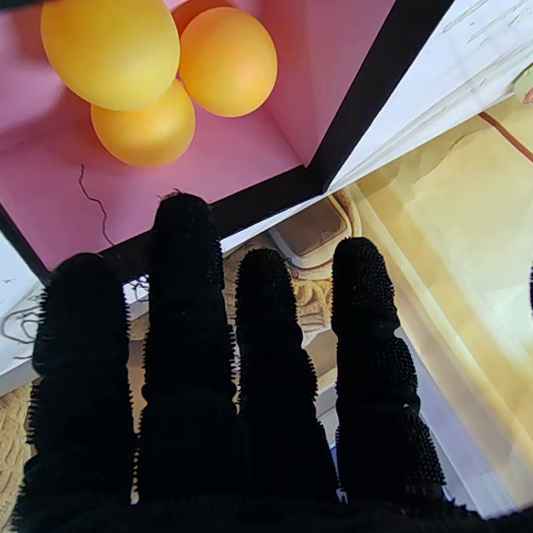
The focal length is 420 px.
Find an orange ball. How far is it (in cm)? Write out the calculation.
Location: (144, 135)
Endpoints: (101, 143), (194, 115)
Apparent size = sqrt((194 - 101)^2 + (143 - 115)^2) = 97 px
True size ≈ 3.7 cm
Distance from the camera = focal length * true size / apparent size = 420 * 3.7 / 97 = 16.0 cm
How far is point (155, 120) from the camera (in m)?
0.154
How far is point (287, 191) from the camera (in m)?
0.200
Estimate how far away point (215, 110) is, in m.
0.167
